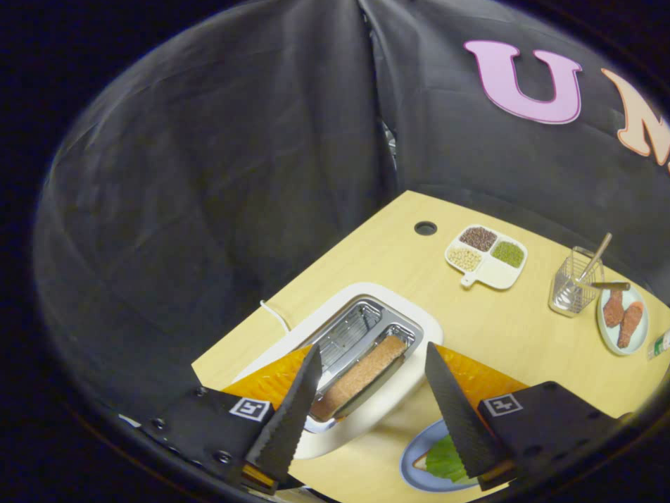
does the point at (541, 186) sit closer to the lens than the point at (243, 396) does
no

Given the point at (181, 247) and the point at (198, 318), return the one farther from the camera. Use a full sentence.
Comparing the point at (198, 318) and the point at (181, 247), the more distant object is the point at (198, 318).

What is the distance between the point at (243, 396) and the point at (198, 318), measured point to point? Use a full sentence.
The point at (243, 396) and the point at (198, 318) sit about 0.628 m from each other.

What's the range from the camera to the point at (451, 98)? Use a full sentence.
The image puts the point at (451, 98) at a depth of 0.441 m.

